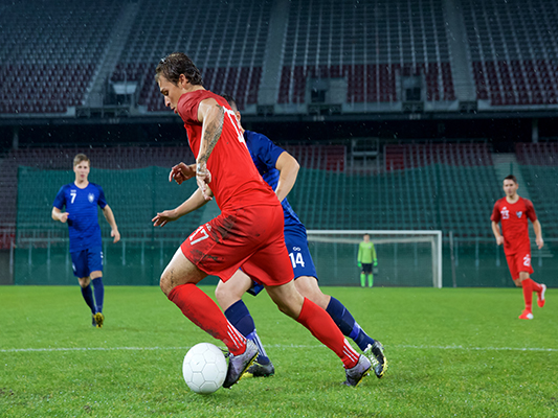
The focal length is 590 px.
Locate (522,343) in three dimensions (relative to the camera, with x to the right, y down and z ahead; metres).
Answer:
(2.26, 1.25, 5.51)

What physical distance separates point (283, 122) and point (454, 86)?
289 inches

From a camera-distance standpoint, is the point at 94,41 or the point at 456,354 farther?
the point at 94,41

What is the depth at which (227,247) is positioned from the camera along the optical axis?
9.66 feet

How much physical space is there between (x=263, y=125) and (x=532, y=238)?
13.1 meters

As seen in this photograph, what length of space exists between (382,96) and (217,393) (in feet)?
74.6

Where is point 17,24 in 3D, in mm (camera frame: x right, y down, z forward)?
(-13147, -9282, 29592)

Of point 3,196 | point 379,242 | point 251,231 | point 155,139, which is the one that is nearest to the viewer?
point 251,231

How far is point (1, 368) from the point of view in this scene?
13.5 ft

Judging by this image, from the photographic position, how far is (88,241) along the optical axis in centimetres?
714

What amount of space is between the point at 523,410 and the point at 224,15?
3013cm

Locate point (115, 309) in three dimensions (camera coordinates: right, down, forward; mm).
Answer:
(-2534, 1568, 9155)

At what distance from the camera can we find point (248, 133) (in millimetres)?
4010

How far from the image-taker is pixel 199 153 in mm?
2877

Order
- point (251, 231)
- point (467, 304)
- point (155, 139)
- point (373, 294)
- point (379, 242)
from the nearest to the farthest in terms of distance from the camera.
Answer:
point (251, 231) < point (467, 304) < point (373, 294) < point (379, 242) < point (155, 139)

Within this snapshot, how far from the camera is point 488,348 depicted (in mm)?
5151

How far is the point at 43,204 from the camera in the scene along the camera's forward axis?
16079mm

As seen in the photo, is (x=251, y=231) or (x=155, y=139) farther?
(x=155, y=139)

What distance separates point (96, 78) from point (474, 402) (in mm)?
26518

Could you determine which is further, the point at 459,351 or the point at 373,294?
the point at 373,294

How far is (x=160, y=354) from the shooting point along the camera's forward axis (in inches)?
186

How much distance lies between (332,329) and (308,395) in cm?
38

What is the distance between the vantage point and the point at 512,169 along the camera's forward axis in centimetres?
1705
